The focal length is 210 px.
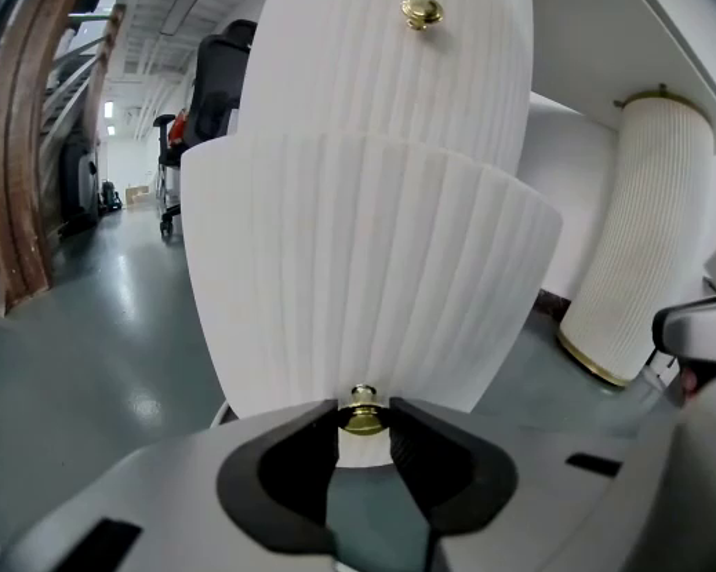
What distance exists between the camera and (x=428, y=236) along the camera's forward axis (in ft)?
0.252

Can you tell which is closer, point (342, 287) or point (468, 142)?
point (342, 287)

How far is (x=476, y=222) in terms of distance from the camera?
7.6cm

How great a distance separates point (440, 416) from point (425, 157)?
9.8 cm

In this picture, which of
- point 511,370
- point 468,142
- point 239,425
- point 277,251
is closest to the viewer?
point 239,425

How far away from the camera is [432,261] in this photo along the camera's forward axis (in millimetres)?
81

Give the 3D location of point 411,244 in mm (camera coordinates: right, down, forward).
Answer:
(21, -16, 78)

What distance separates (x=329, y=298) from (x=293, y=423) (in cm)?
5.2

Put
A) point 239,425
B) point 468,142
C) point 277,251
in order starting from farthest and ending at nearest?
point 468,142
point 277,251
point 239,425

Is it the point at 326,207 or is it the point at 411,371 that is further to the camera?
the point at 411,371

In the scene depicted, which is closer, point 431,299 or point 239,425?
point 239,425

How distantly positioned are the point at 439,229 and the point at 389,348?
58 millimetres

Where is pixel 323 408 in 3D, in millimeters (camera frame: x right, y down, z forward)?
(-16, 56, 85)

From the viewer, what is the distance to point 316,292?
87 mm

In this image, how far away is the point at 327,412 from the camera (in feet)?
0.269

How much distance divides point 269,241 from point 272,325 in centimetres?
4.1

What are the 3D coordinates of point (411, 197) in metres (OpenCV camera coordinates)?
(0.019, -0.032, 0.071)

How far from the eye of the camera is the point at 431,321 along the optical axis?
94mm

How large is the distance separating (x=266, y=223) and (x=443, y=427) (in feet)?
0.339

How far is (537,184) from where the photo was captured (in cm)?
52.8

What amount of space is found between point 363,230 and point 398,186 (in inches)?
0.79

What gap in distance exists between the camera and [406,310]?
9.0cm

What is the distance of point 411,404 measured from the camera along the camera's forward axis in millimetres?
87
